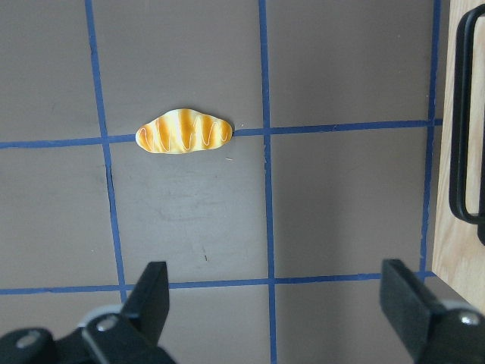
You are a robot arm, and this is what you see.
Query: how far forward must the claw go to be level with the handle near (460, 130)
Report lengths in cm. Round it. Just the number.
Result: 16
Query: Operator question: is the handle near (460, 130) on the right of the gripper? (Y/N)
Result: Y
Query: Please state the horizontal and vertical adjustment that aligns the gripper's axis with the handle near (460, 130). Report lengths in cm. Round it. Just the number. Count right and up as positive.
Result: [17, 5]
